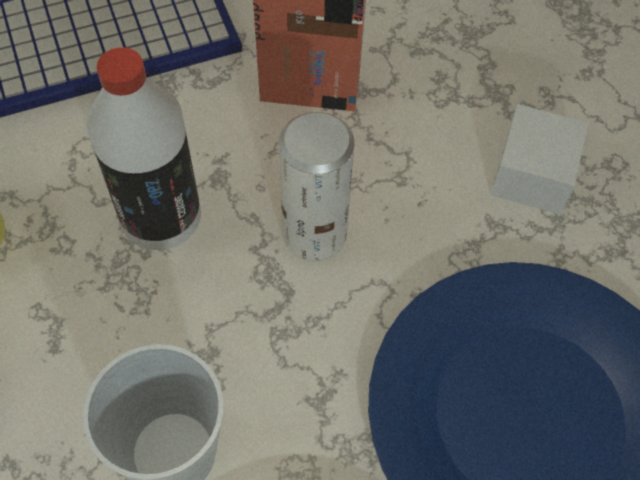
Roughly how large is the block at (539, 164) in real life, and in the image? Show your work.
True size ≈ 7.9 cm
Opposite edges: (528, 205), (553, 114)
Apparent size = sqrt((553 - 528)^2 + (205 - 114)^2) = 94 px
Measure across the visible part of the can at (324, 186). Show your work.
True size ≈ 5.0 cm
Opposite edges: (281, 186), (350, 186)
Apparent size = 350 - 281 = 69 px
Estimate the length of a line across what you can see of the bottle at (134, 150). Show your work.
True size ≈ 6.4 cm
Opposite edges: (99, 163), (185, 133)
Apparent size = sqrt((185 - 99)^2 + (163 - 133)^2) = 91 px
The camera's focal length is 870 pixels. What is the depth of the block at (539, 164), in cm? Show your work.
Depth = focal length * true size / apparent size = 870 * 7.9 / 94 = 73.1 cm
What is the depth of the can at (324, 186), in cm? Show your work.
Depth = focal length * true size / apparent size = 870 * 5.0 / 69 = 63.0 cm
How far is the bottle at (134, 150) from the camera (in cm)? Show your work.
Depth = focal length * true size / apparent size = 870 * 6.4 / 91 = 61.2 cm
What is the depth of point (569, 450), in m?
0.633
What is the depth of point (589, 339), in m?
0.673
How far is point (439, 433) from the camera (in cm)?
63.7
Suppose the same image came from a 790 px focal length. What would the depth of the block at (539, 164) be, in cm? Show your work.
Depth = focal length * true size / apparent size = 790 * 7.9 / 94 = 66.4 cm
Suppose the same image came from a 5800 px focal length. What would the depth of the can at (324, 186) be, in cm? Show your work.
Depth = focal length * true size / apparent size = 5800 * 5.0 / 69 = 420.3 cm
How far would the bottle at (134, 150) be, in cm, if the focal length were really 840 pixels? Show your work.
Depth = focal length * true size / apparent size = 840 * 6.4 / 91 = 59.1 cm
